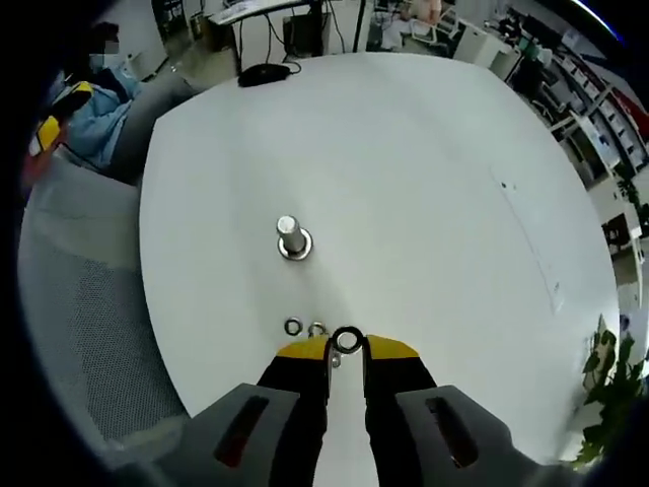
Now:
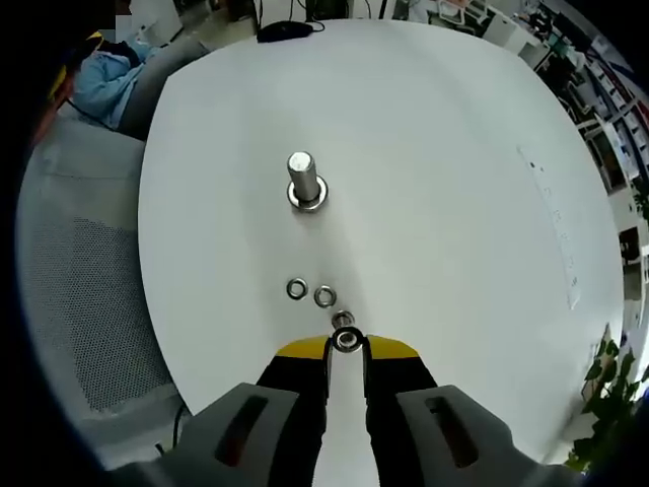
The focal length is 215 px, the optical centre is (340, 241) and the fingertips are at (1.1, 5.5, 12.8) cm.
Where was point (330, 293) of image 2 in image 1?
[321, 328]
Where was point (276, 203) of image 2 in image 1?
[267, 252]
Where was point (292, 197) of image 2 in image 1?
[282, 249]
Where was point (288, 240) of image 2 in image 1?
[281, 286]
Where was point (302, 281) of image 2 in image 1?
[297, 319]
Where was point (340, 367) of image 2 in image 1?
[340, 371]
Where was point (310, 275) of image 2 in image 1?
[304, 315]
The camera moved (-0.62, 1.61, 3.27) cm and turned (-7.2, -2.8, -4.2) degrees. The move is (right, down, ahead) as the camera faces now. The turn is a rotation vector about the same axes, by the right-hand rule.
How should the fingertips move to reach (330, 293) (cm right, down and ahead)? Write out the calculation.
Match in image 1: (321, 328)
Lens distortion: small
With the camera's turn undone = (321, 328) rotated by (7.2, 2.8, 4.2) degrees = (327, 297)
Shift in y = 297 - 293 = 4 px, too small to triangulate
Depth by eye: about 18.4 cm
Right of the camera: about -0.9 cm
Down from the camera: about 4.6 cm
From the fingertips = (right, down, depth) - fingertips = (-0.9, 4.6, 18.4) - (1.1, 5.5, 12.8) = (-2.0, -0.9, 5.6) cm
Is that point where the fingertips would close? no
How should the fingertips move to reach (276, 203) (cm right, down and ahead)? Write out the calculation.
Match in image 1: (267, 252)
Lens distortion: too large to triangulate
Depth by eye: about 19.8 cm
Right of the camera: about -6.2 cm
Down from the camera: about -3.6 cm
From the fingertips = (right, down, depth) - fingertips = (-6.2, -3.6, 19.8) - (1.1, 5.5, 12.8) = (-7.3, -9.1, 7.0) cm
Is that point where the fingertips would close? no
